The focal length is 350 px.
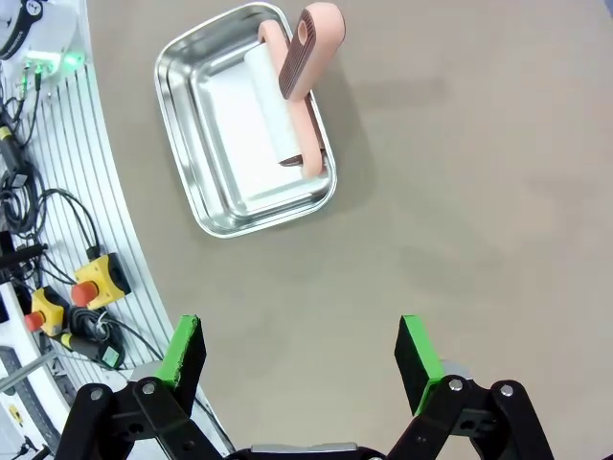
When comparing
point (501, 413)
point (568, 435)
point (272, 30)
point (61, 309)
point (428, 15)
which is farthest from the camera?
point (61, 309)

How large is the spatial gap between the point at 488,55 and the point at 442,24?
52 millimetres

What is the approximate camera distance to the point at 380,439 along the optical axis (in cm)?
36.0

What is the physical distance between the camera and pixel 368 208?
31.2cm

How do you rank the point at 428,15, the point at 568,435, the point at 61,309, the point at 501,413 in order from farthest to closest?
the point at 61,309 > the point at 568,435 > the point at 428,15 > the point at 501,413

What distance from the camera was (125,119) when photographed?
0.343 m

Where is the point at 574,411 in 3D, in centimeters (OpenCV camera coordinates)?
(33.9, 22.2, 30.5)

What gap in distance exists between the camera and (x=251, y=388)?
37.8 centimetres

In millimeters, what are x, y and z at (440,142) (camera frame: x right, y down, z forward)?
(118, -84, 287)

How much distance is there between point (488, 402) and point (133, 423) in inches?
4.39

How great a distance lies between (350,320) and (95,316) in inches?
20.72

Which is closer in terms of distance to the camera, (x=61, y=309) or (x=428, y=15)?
(x=428, y=15)

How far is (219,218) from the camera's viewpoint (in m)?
0.305

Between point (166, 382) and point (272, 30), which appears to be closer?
point (166, 382)

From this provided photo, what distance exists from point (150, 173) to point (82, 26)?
442mm

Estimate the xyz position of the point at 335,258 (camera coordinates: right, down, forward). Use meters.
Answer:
(0.026, 0.020, 0.327)

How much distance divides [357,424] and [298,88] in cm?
35.4

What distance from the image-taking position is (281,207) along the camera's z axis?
1.042 feet

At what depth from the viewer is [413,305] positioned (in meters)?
0.321

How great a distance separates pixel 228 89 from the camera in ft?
1.030

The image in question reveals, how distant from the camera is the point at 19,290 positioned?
0.623 m

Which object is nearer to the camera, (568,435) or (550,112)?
(550,112)

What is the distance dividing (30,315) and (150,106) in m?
0.548
